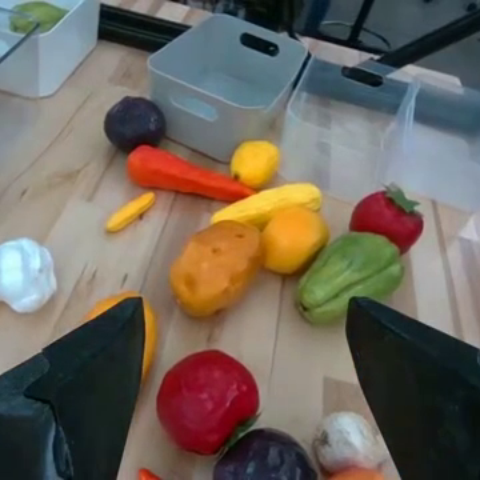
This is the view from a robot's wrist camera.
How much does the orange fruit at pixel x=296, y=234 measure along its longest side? Approx. 7.1 centimetres
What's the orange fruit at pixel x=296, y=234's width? Approx. 5.0 centimetres
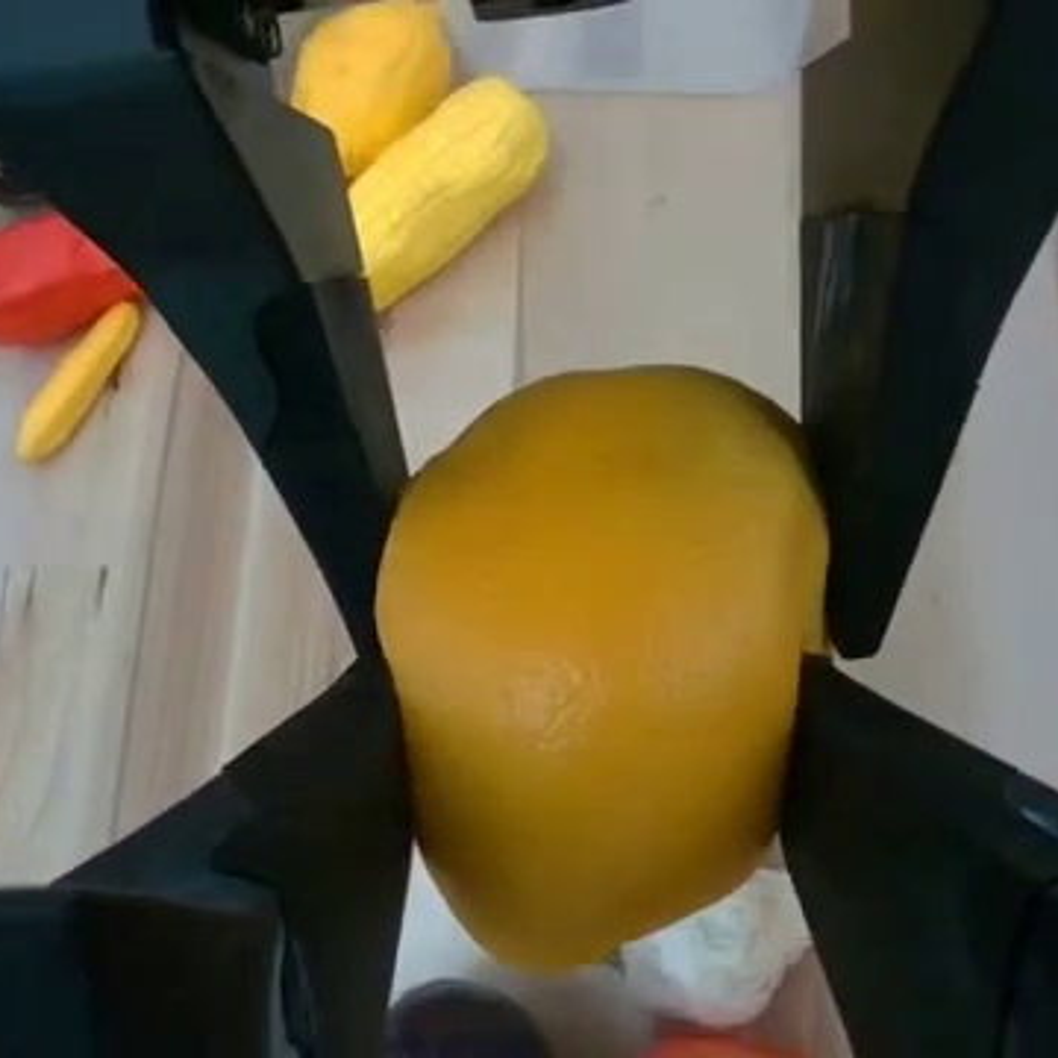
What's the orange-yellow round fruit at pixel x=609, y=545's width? Approx. 4.3 centimetres
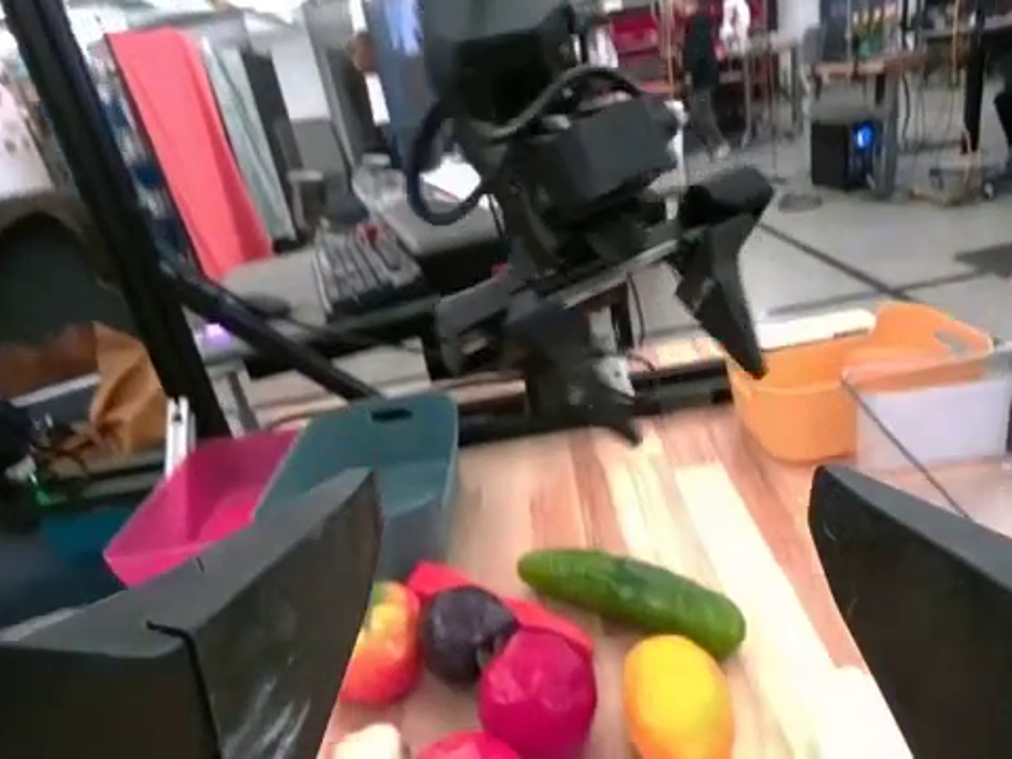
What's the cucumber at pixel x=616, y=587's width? Approx. 4.1 centimetres
